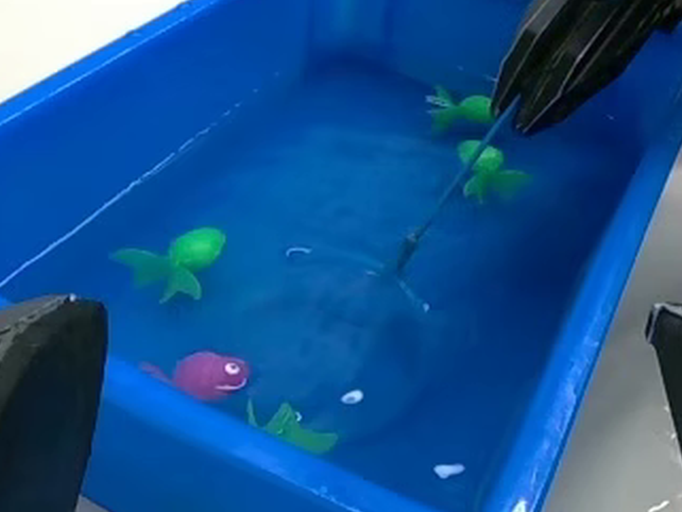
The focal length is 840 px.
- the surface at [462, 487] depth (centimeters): 24.1
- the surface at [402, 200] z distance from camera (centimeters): 34.1
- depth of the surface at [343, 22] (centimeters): 41.6
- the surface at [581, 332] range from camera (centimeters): 20.7
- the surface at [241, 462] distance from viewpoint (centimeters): 17.1
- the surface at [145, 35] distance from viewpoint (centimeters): 30.3
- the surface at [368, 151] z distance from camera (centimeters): 37.1
